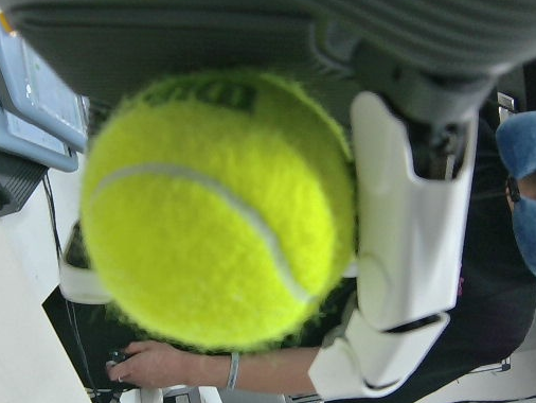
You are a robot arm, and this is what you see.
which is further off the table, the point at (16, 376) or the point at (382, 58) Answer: the point at (382, 58)
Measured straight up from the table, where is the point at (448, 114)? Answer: 0.408 m
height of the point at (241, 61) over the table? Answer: 0.380 m
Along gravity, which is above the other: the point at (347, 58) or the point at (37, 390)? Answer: the point at (347, 58)
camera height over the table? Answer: 0.387 m
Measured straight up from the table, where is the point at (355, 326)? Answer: 0.387 m
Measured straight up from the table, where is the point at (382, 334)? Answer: 0.392 m
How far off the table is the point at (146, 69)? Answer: 0.364 m
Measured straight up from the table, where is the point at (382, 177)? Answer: 0.398 m
